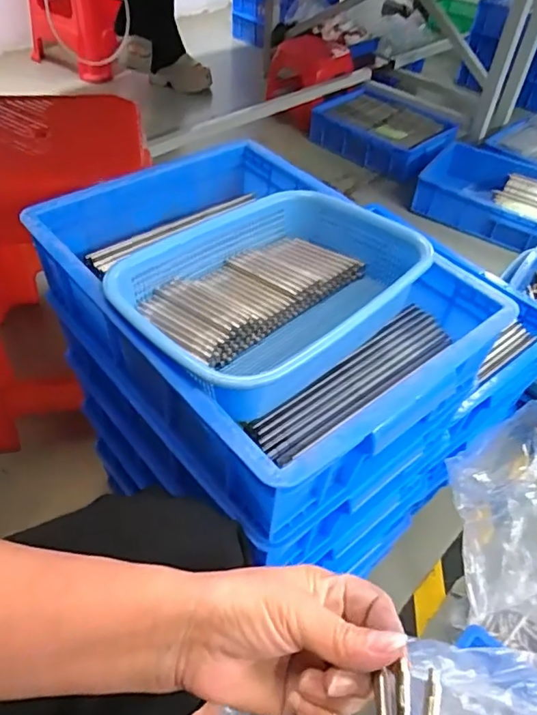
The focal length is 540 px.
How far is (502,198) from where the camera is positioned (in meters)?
1.507

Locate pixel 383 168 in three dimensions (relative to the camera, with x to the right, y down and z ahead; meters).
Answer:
(0.366, -0.603, 1.709)

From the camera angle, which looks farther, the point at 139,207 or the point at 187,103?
the point at 187,103

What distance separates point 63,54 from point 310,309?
194.2 cm

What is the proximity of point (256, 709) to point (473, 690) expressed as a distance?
0.279 metres

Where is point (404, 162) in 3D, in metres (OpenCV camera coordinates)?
(0.424, -0.608, 1.669)

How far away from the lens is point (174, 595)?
291 mm

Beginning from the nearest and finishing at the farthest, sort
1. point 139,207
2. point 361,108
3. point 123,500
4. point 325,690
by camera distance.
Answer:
point 325,690 < point 123,500 < point 139,207 < point 361,108

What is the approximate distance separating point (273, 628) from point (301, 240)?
43.6 centimetres

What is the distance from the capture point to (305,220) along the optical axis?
608mm

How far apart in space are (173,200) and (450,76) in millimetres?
2158

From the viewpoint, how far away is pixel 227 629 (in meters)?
0.275

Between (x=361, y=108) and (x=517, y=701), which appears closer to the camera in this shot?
(x=517, y=701)

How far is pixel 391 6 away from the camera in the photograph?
2406 millimetres

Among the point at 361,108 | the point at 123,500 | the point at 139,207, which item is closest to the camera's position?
the point at 123,500

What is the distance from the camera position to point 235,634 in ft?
0.901

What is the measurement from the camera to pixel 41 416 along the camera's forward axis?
898 mm

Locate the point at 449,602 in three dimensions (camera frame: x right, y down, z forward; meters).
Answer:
(0.271, 0.368, 0.806)

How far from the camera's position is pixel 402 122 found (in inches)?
70.35

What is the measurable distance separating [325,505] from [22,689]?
253mm

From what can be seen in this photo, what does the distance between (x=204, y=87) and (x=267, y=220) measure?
1.718m

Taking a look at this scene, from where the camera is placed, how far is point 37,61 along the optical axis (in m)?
2.044

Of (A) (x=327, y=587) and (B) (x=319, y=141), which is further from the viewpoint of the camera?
(B) (x=319, y=141)
